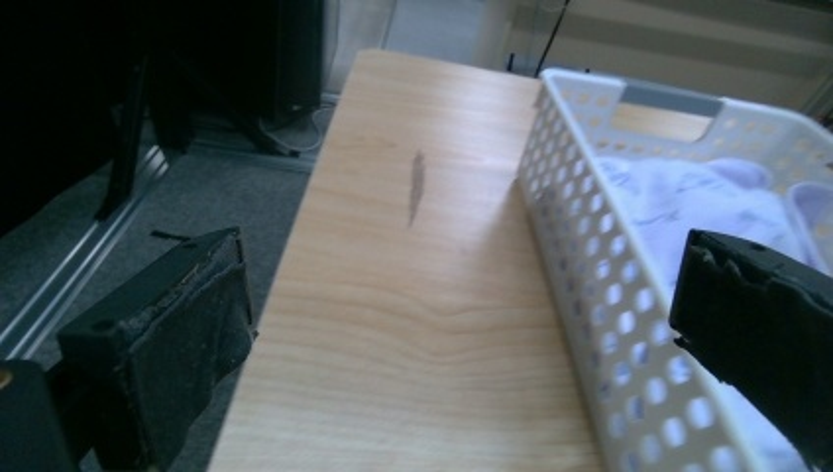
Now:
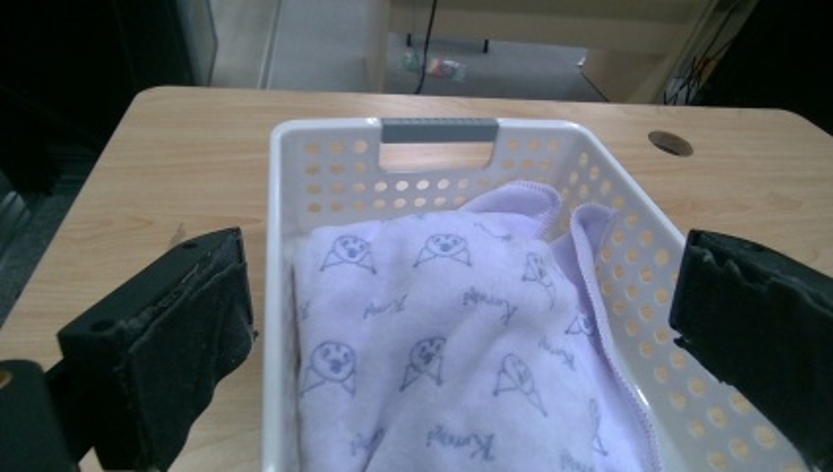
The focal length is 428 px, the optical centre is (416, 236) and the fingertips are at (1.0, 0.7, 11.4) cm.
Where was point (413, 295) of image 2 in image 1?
[685, 210]
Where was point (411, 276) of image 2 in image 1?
[677, 198]
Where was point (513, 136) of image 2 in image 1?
[733, 116]
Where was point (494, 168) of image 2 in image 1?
[704, 143]
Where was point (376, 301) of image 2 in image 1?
[639, 217]
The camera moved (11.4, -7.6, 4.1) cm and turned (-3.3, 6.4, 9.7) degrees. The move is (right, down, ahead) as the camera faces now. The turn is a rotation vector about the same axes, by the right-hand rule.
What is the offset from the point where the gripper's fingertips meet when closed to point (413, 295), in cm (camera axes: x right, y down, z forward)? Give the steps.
Same point in image 1: (685, 210)
Lens distortion: small
Without the rotation = (685, 210) rotated by (3.3, -6.4, -9.7) degrees = (615, 149)
Disparity in x = 615 - 413 = 202 px
Pixels from centre = 615 - 416 = 199 px
Depth = (focal length × move right - pixels from centre × move ahead) / disparity = (428 × 11.4 - 199 × 4.1) / 202 = (4879.2 - 815.9) / 202 = 4063.3 / 202 = 20.1 cm
Right of the camera = (x - centre x) × depth / focal length = (413 - 416) × 20.1 / 428 = -0.1 cm
Down from the camera = (y - centre y) × depth / focal length = (295 - 236) × 20.1 / 428 = 2.8 cm
Offset = (right, down, depth) - fingertips = (-0.1, 2.8, 20.1) - (1.0, 0.7, 11.4) = (-1.1, 2.1, 8.7) cm
Between the fingers? no
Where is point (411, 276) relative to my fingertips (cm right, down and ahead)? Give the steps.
Same point in image 1: (677, 198)
Lens distortion: small
Without the rotation = (677, 198) rotated by (3.3, -6.4, -9.7) degrees = (606, 138)
Disparity in x = 606 - 411 = 195 px
Pixels from centre = 606 - 416 = 190 px
Depth = (focal length × move right - pixels from centre × move ahead) / disparity = (428 × 11.4 - 190 × 4.1) / 195 = (4879.2 - 779) / 195 = 4100.2 / 195 = 21.0 cm
Right of the camera = (x - centre x) × depth / focal length = (411 - 416) × 21.0 / 428 = -0.2 cm
Down from the camera = (y - centre y) × depth / focal length = (276 - 236) × 21.0 / 428 = 2.0 cm
Offset = (right, down, depth) - fingertips = (-0.2, 2.0, 21.0) - (1.0, 0.7, 11.4) = (-1.2, 1.3, 9.6) cm
Between the fingers? no
